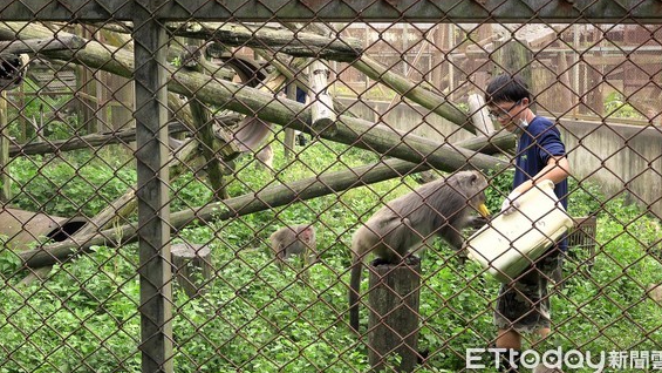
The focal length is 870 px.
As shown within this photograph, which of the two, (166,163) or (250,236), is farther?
(250,236)

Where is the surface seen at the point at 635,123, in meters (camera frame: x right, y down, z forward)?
(4.28, -0.88, 12.18)

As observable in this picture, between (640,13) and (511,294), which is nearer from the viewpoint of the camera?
(640,13)

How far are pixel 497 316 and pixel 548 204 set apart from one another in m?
2.08

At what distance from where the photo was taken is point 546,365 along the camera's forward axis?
393cm

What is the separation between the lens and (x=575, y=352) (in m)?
4.93

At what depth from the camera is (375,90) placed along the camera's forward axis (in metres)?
22.4

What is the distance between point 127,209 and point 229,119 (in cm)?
303

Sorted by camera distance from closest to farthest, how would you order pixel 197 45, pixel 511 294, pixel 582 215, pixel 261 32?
pixel 511 294 → pixel 261 32 → pixel 197 45 → pixel 582 215

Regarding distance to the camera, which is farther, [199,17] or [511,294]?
[511,294]

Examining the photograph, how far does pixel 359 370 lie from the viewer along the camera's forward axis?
483 centimetres

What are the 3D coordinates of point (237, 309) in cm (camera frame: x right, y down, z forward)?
(-60, 78, 555)

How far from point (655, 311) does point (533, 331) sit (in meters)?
1.65

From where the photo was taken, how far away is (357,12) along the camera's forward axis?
9.17 feet

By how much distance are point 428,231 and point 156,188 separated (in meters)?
4.38

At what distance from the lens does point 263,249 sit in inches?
327

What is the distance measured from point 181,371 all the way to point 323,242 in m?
4.23

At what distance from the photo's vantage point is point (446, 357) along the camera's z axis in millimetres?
5603

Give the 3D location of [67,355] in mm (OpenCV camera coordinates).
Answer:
(-1363, 875, 4478)

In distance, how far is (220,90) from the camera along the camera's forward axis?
21.5 ft

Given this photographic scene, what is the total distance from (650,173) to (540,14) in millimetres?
9643

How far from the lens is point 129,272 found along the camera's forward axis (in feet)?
21.8

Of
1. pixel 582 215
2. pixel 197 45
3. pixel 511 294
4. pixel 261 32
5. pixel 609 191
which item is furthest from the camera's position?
pixel 609 191
